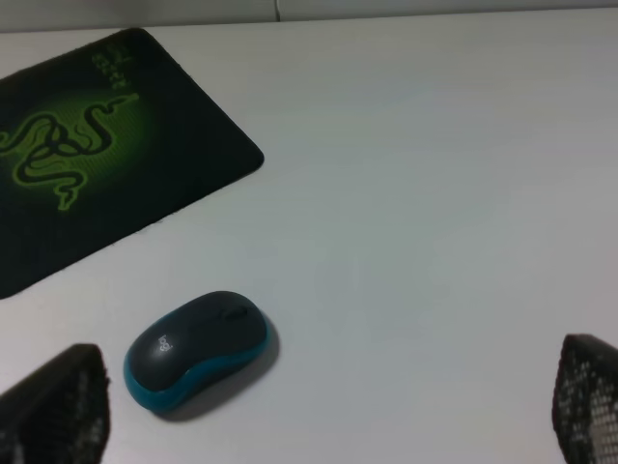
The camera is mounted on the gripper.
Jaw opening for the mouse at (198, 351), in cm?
5.5 cm
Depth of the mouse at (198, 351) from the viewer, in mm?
370 mm
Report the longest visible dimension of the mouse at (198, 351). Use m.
0.096 m
